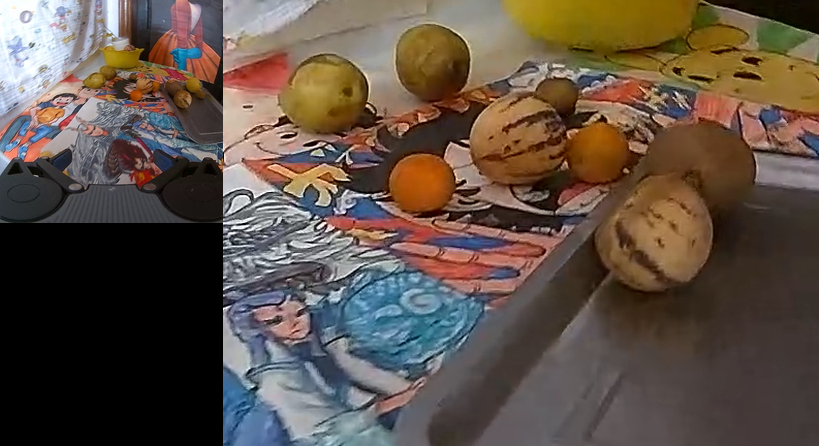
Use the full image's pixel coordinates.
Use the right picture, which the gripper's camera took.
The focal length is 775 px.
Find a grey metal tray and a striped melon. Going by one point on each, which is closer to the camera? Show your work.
Grey metal tray: pixel (778, 395), depth ≈ 26.2 cm
Striped melon: pixel (521, 137), depth ≈ 39.1 cm
Compare the depths: 26.2 < 39.1
Closer: grey metal tray
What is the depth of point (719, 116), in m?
0.475
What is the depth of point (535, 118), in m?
0.391
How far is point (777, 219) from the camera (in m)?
0.368
